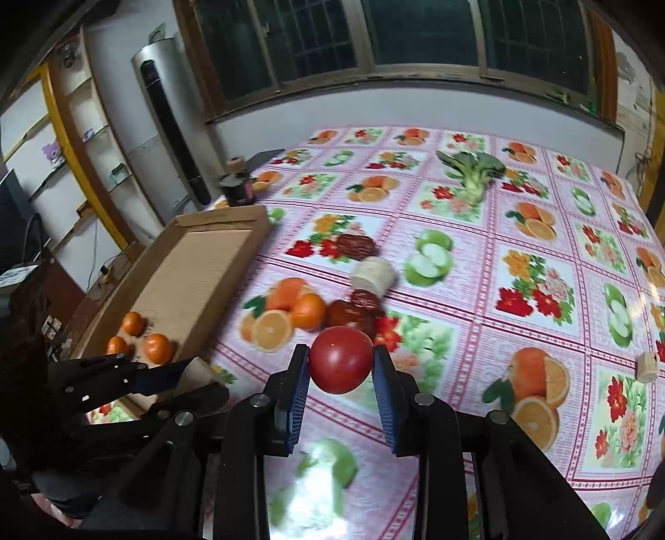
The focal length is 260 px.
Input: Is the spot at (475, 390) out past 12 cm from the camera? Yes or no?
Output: yes
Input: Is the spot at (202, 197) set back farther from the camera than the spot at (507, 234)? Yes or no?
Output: yes
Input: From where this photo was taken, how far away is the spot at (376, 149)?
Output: Approximately 49.6 cm.
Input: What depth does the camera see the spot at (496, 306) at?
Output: Estimated at 20.5 cm.
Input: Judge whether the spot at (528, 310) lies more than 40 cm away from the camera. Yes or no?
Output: no
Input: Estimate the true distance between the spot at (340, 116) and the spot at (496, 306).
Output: Roughly 144.8 cm in a straight line.
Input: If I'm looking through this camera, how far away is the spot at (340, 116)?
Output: Roughly 124.4 cm.
